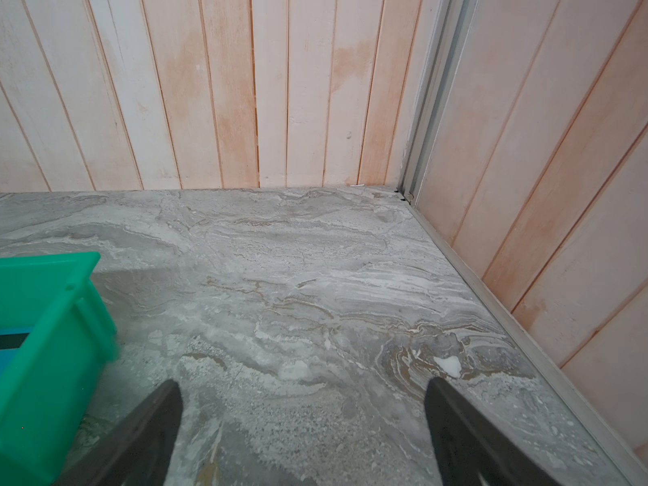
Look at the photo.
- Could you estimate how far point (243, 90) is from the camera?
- Depth: 39.7 cm.
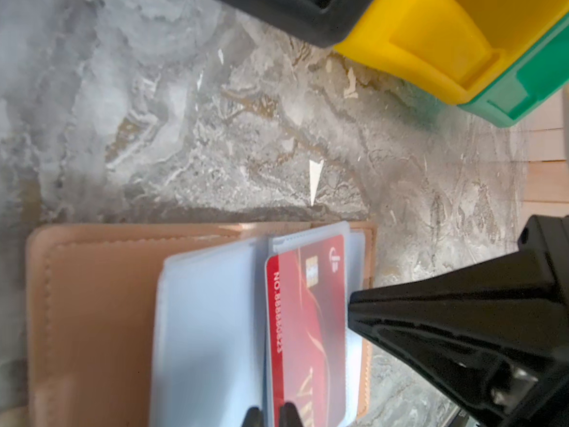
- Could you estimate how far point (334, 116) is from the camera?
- Depth: 15.6 cm.
